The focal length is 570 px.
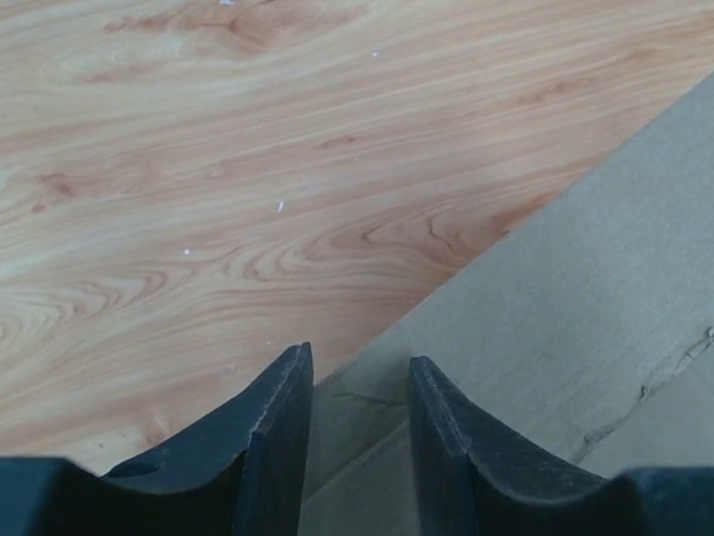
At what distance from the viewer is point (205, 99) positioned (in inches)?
15.06

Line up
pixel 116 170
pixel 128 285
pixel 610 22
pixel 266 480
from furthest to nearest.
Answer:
pixel 610 22 > pixel 116 170 > pixel 128 285 > pixel 266 480

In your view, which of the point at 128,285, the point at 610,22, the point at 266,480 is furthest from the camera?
the point at 610,22

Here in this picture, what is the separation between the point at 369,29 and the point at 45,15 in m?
0.23

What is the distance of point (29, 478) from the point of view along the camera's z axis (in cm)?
3.3

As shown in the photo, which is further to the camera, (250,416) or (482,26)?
(482,26)

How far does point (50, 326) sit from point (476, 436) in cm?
32.3

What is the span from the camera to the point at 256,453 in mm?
80

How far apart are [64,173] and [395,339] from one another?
0.30 meters

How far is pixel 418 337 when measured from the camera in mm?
154

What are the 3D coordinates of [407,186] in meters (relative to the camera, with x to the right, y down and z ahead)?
(0.032, -0.051, 0.362)

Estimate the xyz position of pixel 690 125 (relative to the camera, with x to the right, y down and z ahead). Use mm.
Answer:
(99, -42, 168)

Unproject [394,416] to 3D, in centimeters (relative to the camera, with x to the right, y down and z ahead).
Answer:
(1.0, 3.9, 14.6)

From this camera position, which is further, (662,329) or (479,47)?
(479,47)

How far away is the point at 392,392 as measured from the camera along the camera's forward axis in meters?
0.15

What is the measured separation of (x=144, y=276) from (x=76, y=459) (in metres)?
0.11

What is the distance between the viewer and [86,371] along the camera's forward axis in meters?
0.33

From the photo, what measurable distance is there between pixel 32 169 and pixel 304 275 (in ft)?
0.64

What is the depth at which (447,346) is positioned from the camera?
15.3cm

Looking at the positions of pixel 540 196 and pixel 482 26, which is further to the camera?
pixel 482 26

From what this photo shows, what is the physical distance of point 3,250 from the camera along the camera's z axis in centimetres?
35.4

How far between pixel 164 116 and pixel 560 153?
0.855 ft

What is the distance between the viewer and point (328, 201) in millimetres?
360
